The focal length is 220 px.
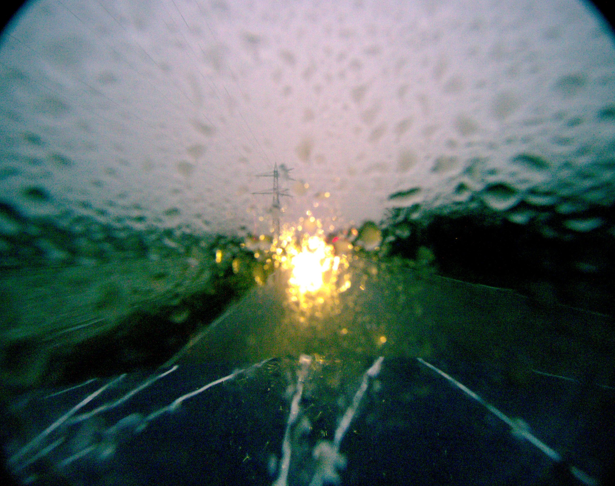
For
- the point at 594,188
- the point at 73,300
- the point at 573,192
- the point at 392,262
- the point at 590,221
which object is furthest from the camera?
the point at 73,300

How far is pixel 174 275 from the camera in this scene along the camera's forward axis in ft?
105

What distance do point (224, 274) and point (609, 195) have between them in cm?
1959

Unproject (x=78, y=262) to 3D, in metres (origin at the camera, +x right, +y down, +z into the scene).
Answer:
(-59.58, 5.05, 57.30)

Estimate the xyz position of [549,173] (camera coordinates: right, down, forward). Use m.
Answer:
(12.15, -3.50, 11.08)

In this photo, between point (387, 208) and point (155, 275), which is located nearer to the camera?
point (387, 208)

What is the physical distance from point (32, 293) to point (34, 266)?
40581 mm

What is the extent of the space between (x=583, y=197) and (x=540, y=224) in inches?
95.4

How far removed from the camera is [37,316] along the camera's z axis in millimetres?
14313

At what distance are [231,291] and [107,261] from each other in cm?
7421

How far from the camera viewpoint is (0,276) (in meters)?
32.9

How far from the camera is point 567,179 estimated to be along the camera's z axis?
9.80 m

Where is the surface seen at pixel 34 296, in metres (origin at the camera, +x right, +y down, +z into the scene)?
(-25.18, 4.98, 20.26)

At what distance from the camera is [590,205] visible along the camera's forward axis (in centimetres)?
929

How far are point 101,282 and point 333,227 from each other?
41892 mm

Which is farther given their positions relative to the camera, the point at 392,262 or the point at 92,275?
the point at 92,275

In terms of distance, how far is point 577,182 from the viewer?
29.6ft

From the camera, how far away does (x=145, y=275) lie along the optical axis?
33685 mm

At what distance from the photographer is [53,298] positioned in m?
19.4

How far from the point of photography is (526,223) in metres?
11.2

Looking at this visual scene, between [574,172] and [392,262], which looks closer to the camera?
[574,172]

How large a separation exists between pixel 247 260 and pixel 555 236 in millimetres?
17303

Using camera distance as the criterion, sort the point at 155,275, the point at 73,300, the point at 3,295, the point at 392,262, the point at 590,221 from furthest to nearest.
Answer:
the point at 155,275 → the point at 3,295 → the point at 73,300 → the point at 392,262 → the point at 590,221
